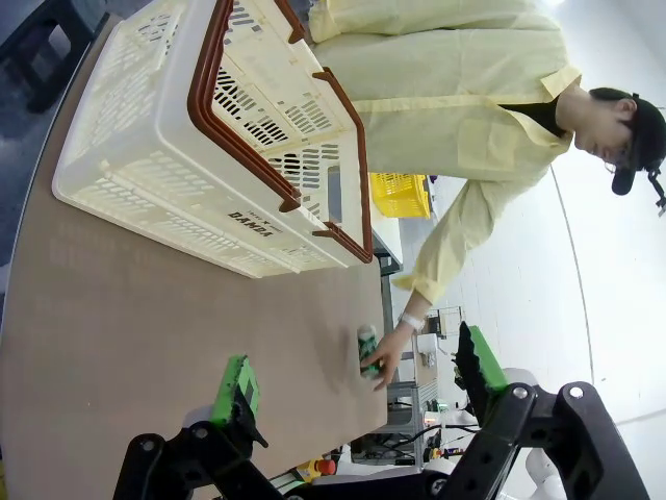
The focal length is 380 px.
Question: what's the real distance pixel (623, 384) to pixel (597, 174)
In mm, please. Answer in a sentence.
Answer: Pixel (623, 384) and pixel (597, 174) are 2518 millimetres apart.

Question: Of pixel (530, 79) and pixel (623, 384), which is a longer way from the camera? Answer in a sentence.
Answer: Out of pixel (530, 79) and pixel (623, 384), the one further from the camera is pixel (623, 384).

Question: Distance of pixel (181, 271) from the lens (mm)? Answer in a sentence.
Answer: Relative to the camera, pixel (181, 271) sits at a depth of 465 millimetres.

